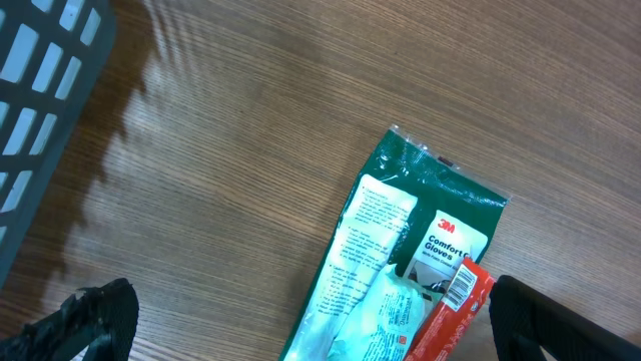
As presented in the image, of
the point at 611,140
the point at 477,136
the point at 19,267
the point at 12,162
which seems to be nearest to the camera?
the point at 12,162

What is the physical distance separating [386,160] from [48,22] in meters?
0.229

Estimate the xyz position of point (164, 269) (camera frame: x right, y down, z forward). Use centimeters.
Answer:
(-12.3, 6.9, 25.4)

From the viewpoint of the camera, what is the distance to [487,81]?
11.73 inches

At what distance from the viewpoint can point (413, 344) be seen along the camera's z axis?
0.236m

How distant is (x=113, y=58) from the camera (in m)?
0.246

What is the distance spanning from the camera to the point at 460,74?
0.293 m

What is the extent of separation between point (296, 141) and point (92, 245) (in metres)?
0.176

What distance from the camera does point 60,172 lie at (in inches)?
9.48

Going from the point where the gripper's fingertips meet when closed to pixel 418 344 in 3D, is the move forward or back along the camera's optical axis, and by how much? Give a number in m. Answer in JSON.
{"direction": "forward", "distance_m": 0.139}

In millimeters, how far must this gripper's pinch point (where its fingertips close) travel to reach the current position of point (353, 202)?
172

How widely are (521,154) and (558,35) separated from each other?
0.122 meters

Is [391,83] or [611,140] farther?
[611,140]

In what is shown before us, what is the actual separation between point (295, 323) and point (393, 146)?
0.167 m

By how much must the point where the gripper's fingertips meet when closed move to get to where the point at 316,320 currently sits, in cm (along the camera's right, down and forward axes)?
(-0.3, 7.5, 15.8)

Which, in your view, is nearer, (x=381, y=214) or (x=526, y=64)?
(x=381, y=214)

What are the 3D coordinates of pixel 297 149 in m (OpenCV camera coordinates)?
(-0.020, -0.026, 0.270)

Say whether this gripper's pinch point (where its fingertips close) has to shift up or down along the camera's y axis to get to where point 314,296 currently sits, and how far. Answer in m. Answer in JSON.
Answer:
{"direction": "down", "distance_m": 0.056}

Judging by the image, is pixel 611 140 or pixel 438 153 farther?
pixel 611 140

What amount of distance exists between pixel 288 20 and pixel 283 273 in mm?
209

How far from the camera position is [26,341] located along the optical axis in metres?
0.063

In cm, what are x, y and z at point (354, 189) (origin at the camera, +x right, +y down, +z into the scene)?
(2.6, 0.6, 26.7)

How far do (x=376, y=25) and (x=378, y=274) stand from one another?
20.9 centimetres

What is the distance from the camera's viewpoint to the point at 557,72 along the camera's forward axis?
1.017 ft

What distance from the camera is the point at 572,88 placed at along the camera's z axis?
0.313 m

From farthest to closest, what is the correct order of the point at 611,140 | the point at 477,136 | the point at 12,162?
the point at 611,140 > the point at 477,136 > the point at 12,162

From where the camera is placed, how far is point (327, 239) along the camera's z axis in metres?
0.275
